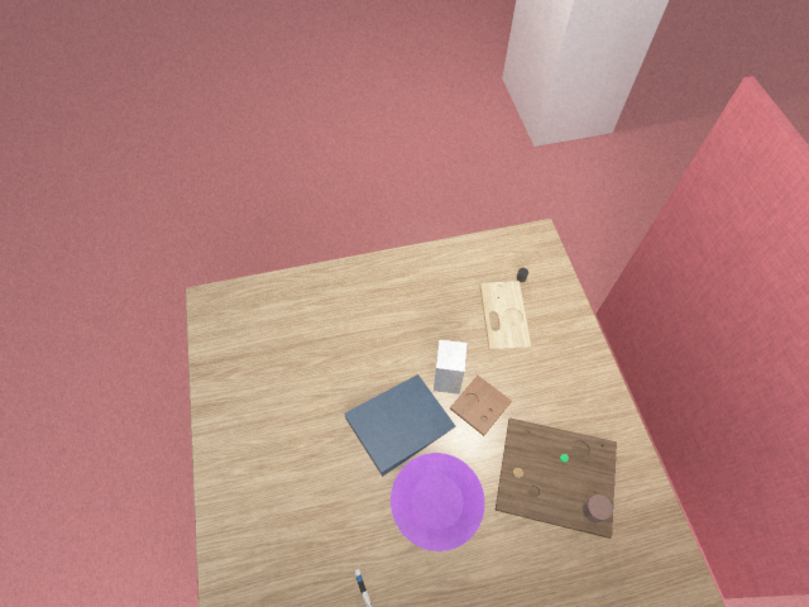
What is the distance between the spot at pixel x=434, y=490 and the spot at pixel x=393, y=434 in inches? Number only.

5

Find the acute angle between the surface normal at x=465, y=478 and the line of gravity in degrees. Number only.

23

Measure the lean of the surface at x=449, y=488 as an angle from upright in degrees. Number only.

90

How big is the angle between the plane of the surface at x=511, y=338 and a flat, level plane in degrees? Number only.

0

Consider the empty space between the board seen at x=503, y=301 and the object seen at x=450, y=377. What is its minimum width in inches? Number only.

3

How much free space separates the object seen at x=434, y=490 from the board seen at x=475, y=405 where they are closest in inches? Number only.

3

